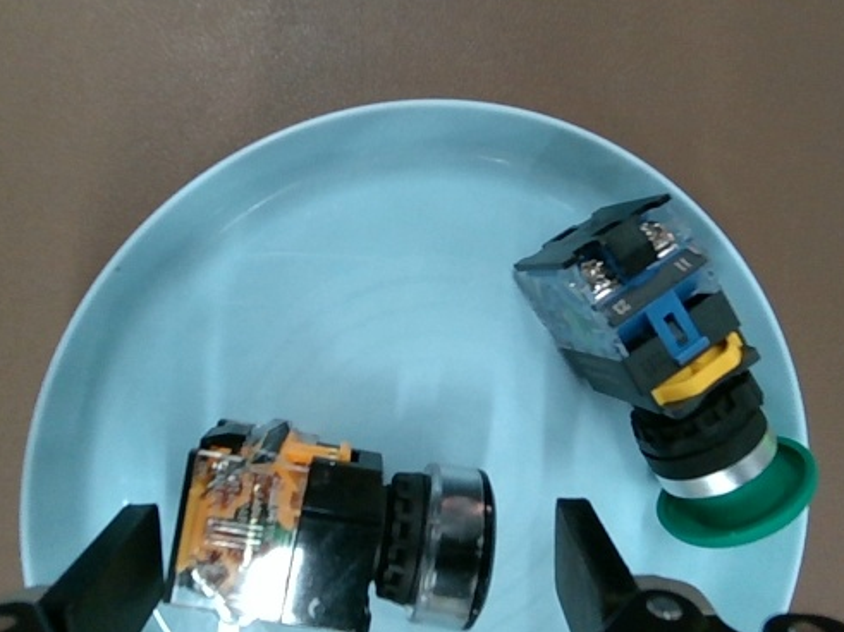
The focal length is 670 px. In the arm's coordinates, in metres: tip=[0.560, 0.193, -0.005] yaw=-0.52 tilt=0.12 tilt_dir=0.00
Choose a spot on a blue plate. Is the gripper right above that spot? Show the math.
Blue plate: pixel (365, 188)
Spot straight below the gripper: (362, 515)
Gap right in the picture ≈ 0.004 m
Gap up in the picture ≈ 0.080 m
Picture right, in the arm's axes = (cos(yaw), sin(yaw)) = (cos(-0.52), sin(-0.52)) = (0.868, -0.497)
Picture up, in the arm's axes = (-sin(yaw), cos(yaw)) = (0.497, 0.868)
Move = gap right · picture right + gap up · picture up = 0.004 · (0.868, -0.497) + 0.080 · (0.497, 0.868) = (0.043, 0.067) m
New position = tip + move = (0.560, 0.193) + (0.043, 0.067) = (0.603, 0.260) m
Length of the move = √(0.043² + 0.067²) = 0.080 m
Lined up (within 0.02 m)? 0.080 ≥ 0.02, so no
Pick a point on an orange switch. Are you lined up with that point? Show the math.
Orange switch: pixel (339, 545)
Spot straight below the gripper: (362, 515)
Gap right in the picture ≈ -0.005 m
Gap up in the picture ≈ 0.005 m, after correcting for the viewing angle (in raw pixels, the point is below the landing spot)
Picture right, in the arm's axes = (cos(yaw), sin(yaw)) = (cos(-0.52), sin(-0.52)) = (0.868, -0.497)
Picture up, in the arm's axes = (-sin(yaw), cos(yaw)) = (0.497, 0.868)
Move = gap right · picture right + gap up · picture up = -0.005 · (0.868, -0.497) + 0.005 · (0.497, 0.868) = (-0.002, 0.007) m
New position = tip + move = (0.560, 0.193) + (-0.002, 0.007) = (0.558, 0.200) m
Length of the move = √((-0.002)² + 0.007²) = 0.007 m
Lined up (within 0.02 m)? 0.007 < 0.02, so yes
